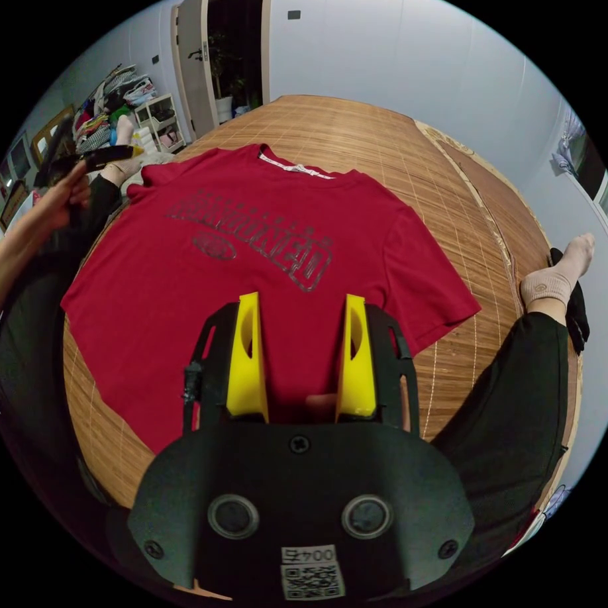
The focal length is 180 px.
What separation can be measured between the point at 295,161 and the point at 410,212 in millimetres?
270

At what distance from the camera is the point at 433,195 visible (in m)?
0.33

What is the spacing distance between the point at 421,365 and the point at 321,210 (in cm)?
26.2

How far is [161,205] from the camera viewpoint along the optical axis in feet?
0.86

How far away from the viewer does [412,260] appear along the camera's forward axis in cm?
23.8

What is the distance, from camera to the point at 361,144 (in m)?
0.41

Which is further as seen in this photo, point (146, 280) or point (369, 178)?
point (369, 178)

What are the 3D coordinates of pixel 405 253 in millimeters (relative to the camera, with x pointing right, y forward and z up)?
(149, 242, 74)

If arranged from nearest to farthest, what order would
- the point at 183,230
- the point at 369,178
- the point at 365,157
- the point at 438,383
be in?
1. the point at 438,383
2. the point at 183,230
3. the point at 369,178
4. the point at 365,157

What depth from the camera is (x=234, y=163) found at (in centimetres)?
31.4

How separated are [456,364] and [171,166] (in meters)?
0.67

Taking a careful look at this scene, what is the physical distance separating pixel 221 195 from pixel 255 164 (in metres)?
0.12

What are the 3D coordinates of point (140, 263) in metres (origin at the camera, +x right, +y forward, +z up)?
(-0.256, 0.214, 0.063)

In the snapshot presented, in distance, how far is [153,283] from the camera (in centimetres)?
20.2

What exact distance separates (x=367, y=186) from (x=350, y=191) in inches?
1.57

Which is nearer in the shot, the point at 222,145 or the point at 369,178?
the point at 369,178

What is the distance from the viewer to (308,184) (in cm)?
29.7

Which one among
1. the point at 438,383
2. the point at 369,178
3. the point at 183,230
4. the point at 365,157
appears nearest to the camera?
the point at 438,383

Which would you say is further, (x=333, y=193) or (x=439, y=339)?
(x=333, y=193)

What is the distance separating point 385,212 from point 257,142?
1.343ft

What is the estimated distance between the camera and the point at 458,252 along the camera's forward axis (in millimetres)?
263

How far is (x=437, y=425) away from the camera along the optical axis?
0.17 m

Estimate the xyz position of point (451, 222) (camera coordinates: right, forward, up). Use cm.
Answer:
(31.4, 29.5, 17.0)
